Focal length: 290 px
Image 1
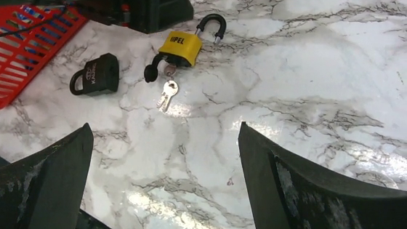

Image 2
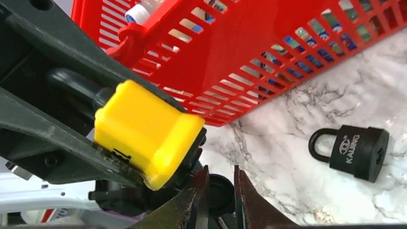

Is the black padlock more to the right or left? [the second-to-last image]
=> left
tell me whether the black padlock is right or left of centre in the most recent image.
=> right
